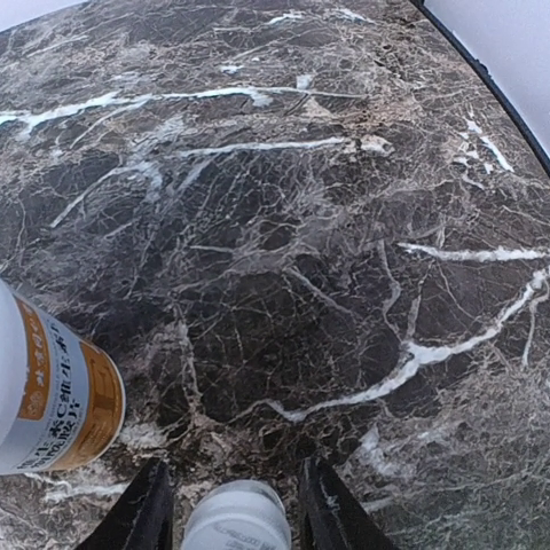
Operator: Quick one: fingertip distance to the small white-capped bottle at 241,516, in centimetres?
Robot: The gap is 1.6 cm.
